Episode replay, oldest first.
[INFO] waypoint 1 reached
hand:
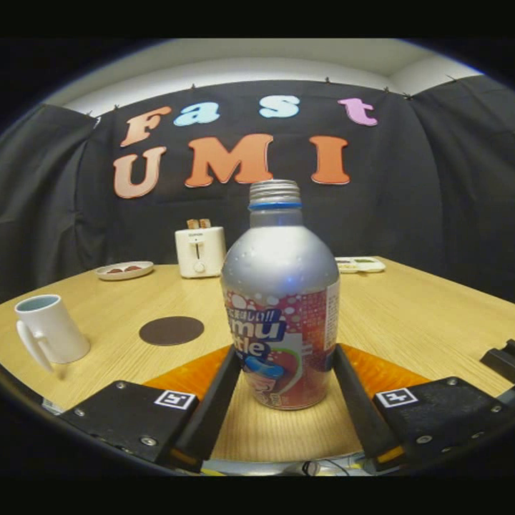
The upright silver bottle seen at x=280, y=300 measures 59 mm across.
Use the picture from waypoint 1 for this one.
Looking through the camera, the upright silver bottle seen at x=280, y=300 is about 106 mm away.
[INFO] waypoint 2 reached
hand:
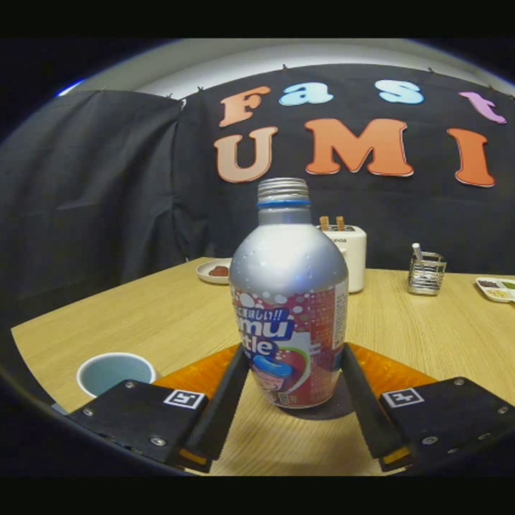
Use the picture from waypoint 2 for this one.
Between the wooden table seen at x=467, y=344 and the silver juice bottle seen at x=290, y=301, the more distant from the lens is the wooden table.
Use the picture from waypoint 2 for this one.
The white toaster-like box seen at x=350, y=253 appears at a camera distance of 496 mm.
